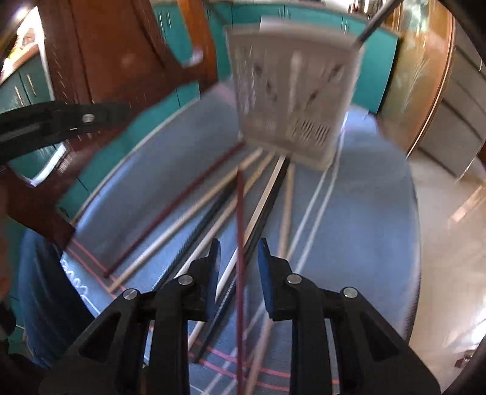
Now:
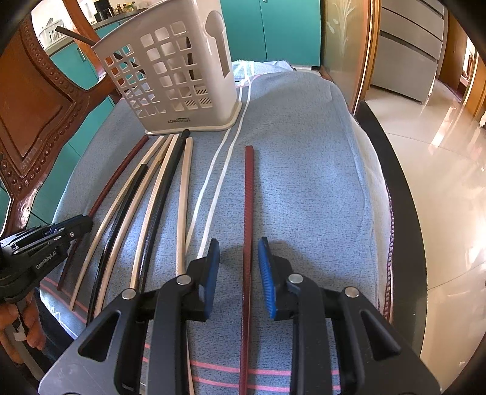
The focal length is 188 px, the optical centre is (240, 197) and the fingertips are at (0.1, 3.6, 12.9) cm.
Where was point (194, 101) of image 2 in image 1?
[310, 133]
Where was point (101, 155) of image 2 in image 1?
[182, 139]
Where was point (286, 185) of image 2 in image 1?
[367, 241]
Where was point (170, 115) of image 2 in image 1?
[278, 134]
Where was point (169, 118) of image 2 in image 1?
[274, 136]
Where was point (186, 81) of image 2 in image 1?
[314, 113]
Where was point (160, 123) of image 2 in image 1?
[262, 135]
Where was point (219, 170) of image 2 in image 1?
[317, 209]
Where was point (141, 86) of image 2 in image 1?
[264, 92]
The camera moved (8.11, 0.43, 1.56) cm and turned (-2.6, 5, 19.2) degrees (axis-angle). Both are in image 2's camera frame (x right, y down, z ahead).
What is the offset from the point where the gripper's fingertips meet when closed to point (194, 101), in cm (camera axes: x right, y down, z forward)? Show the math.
In image 1: (310, 133)
Lens distortion: too large to triangulate
Depth ≈ 17.4 cm
Right of the camera ≈ -4.8 cm
Down from the camera ≈ -10.1 cm
From the fingertips = (right, down, depth) - fingertips = (-4.8, -10.1, 17.4) - (0.1, 3.6, 12.9) = (-4.9, -13.7, 4.5) cm
Between the fingers? no
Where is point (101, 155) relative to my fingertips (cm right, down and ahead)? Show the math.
In image 1: (182, 139)
Lens distortion: too large to triangulate
Depth ≈ 22.0 cm
Right of the camera ≈ -20.9 cm
Down from the camera ≈ -6.3 cm
From the fingertips = (right, down, depth) - fingertips = (-20.9, -6.3, 22.0) - (0.1, 3.6, 12.9) = (-21.0, -9.9, 9.1) cm
Between the fingers? no
